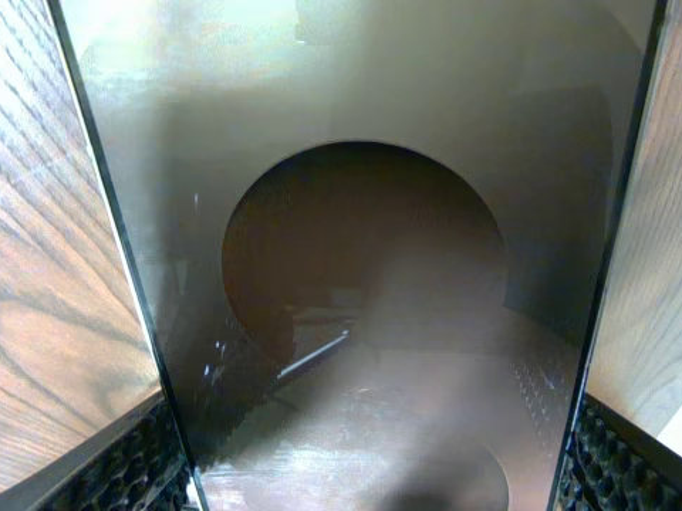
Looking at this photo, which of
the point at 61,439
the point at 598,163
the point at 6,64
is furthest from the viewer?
the point at 61,439

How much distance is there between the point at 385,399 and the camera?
0.274 feet

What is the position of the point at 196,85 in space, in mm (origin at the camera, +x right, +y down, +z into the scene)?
(-20, -24, 67)

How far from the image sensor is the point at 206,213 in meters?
0.07

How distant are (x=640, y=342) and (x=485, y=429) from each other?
1.569 feet

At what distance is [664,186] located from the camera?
282 millimetres

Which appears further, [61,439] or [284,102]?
[61,439]

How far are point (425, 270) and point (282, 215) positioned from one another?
0.080 feet

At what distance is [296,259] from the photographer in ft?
0.25

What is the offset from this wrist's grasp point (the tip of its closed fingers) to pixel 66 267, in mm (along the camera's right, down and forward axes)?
(-137, -28, 135)

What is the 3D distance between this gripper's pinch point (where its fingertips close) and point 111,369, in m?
0.25

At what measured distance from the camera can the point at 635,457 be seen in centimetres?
6.4

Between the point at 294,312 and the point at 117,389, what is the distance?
0.28 metres

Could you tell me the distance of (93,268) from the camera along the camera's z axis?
23.4 centimetres

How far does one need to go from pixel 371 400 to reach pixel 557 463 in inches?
1.55

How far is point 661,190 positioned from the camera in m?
0.28

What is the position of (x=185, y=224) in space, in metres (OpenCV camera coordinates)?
(-0.024, -0.005, 0.075)

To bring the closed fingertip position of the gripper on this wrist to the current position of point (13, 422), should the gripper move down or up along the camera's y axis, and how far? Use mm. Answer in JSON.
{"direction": "down", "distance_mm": 71}

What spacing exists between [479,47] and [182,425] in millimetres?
83

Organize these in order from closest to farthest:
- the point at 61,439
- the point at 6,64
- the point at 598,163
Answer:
1. the point at 598,163
2. the point at 6,64
3. the point at 61,439

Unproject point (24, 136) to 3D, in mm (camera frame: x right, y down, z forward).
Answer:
(-116, -44, 182)

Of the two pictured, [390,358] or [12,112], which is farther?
[12,112]

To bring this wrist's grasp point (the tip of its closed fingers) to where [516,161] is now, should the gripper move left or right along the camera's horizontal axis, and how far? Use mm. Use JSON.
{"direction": "right", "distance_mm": 17}

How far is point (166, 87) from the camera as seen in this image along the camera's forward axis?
0.07m

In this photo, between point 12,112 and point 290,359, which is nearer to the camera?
point 290,359

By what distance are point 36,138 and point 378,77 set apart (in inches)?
6.66

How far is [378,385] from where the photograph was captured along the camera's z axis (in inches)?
3.26
